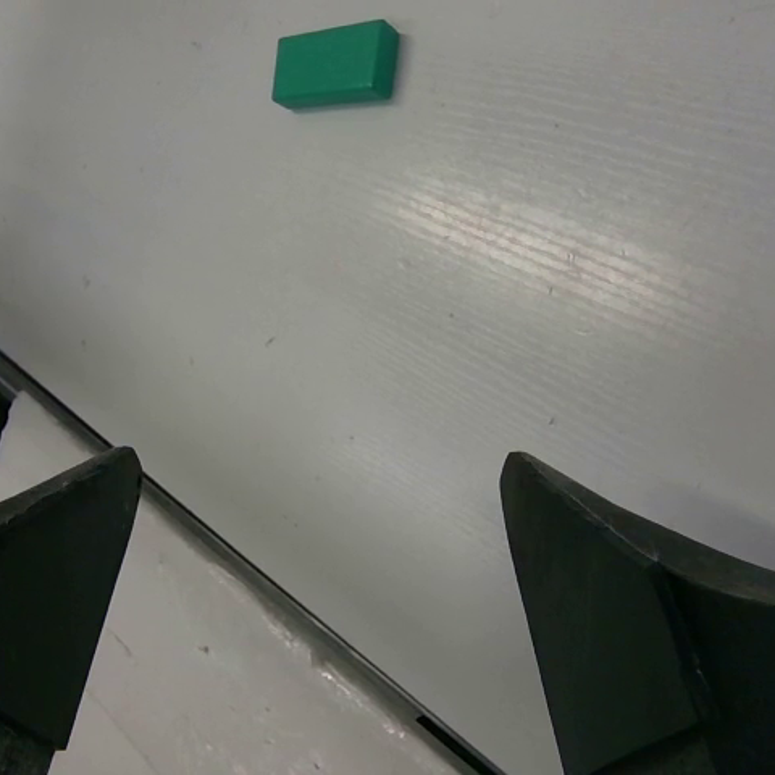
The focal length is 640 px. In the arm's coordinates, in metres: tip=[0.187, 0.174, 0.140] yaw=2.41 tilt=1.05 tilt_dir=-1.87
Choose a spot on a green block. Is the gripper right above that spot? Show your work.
Green block: at (339, 65)
Going straight down, the gripper lands at: (512, 442)
Offset right in the picture ≈ -0.070 m
Offset up in the picture ≈ 0.165 m
Picture right, in the arm's axes = (cos(yaw), sin(yaw)) = (cos(2.41), sin(2.41)) = (-0.744, 0.668)
Picture up, in the arm's axes = (-sin(yaw), cos(yaw)) = (-0.668, -0.744)
Move = offset right * picture right + offset up * picture up = -0.070 * (-0.744, 0.668) + 0.165 * (-0.668, -0.744) = (-0.058, -0.170) m
Target = tip + move = (0.187, 0.174) + (-0.058, -0.170) = (0.129, 0.004) m
Length of the move = sqrt((-0.058)^2 + (-0.170)^2) = 0.180 m
Lined up (within 0.02 m)? 0.180 >= 0.02, so no
